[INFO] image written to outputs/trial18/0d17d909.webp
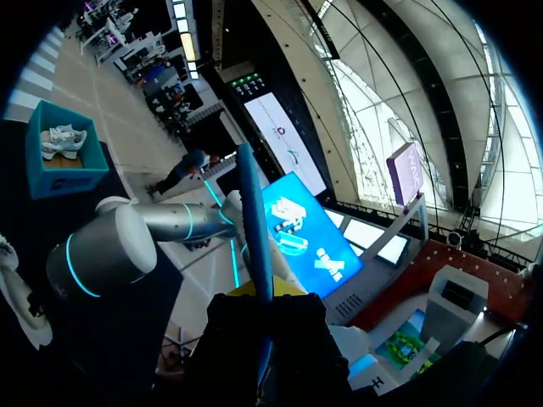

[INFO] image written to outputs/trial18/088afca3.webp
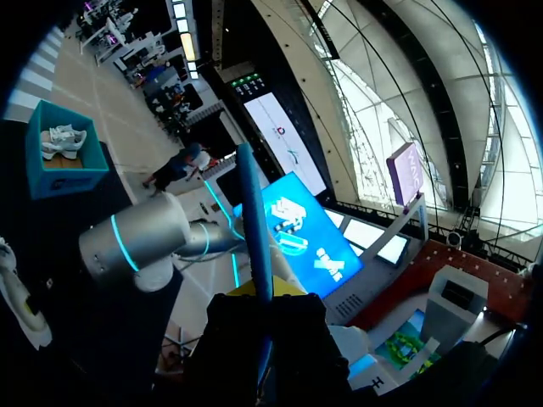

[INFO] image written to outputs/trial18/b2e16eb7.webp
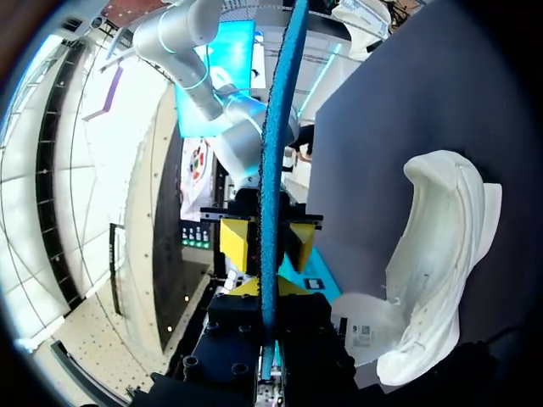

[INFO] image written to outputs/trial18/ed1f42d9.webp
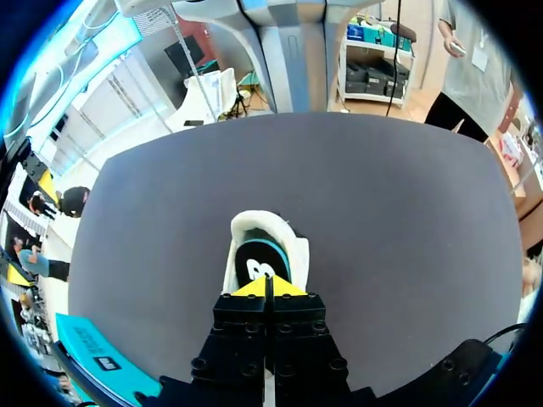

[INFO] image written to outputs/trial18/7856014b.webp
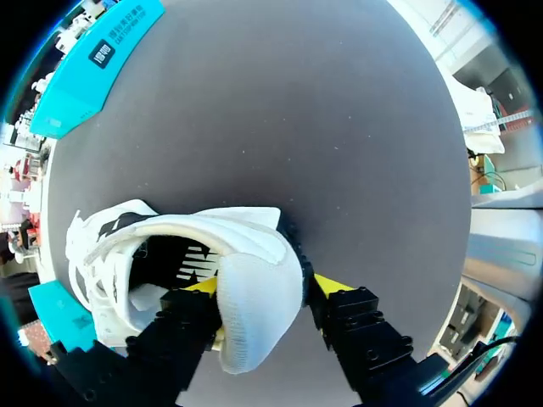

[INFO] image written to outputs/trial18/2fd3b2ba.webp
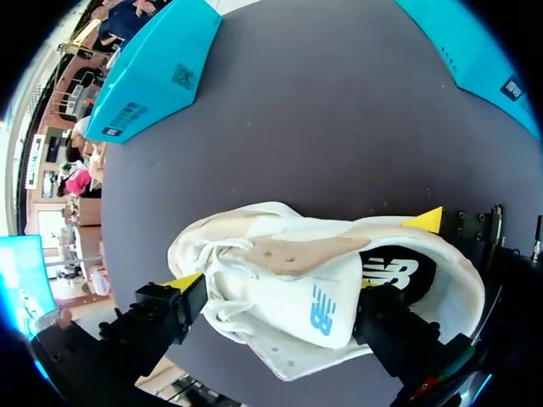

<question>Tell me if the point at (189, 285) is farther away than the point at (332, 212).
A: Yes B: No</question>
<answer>B</answer>
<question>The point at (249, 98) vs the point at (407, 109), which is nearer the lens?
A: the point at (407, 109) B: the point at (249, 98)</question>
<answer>A</answer>
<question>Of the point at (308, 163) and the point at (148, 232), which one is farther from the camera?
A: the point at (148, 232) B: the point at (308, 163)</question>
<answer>A</answer>
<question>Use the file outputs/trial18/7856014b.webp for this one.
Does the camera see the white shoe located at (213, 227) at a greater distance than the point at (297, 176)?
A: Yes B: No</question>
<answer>B</answer>
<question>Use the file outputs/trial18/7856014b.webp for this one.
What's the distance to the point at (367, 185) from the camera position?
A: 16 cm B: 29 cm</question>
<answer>A</answer>
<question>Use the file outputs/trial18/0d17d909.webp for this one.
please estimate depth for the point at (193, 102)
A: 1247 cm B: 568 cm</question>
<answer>B</answer>
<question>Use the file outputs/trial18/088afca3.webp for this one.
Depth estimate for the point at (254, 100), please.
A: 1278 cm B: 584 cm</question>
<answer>B</answer>
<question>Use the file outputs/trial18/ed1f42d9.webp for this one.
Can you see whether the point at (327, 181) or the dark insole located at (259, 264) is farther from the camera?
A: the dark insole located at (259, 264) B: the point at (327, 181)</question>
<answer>B</answer>
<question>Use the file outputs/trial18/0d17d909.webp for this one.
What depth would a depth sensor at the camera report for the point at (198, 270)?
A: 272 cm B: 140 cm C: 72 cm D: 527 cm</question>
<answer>A</answer>
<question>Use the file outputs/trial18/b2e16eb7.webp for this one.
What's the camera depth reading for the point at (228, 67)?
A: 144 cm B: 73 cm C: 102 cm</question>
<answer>C</answer>
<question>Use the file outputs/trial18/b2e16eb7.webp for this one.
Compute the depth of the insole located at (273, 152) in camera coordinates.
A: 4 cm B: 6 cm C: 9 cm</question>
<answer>B</answer>
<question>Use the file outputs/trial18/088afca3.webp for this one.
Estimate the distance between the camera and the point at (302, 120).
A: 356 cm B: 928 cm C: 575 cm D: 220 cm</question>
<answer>C</answer>
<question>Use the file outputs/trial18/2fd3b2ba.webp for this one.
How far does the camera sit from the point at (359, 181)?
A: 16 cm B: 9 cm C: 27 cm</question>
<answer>A</answer>
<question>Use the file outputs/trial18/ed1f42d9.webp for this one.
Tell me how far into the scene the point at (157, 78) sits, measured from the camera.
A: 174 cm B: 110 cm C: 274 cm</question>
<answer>B</answer>
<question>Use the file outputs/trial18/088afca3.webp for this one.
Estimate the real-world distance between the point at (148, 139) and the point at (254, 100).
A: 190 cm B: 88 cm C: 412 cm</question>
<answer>C</answer>
